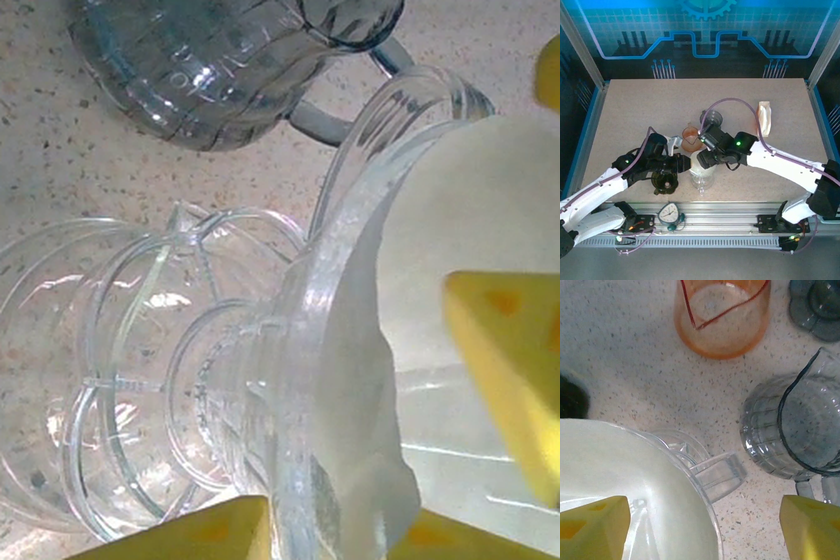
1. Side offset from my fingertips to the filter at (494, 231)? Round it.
right by 0.04 m
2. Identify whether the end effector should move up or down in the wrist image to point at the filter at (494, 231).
up
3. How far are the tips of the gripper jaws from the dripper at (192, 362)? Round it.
0.18 m
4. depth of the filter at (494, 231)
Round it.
0.13 m
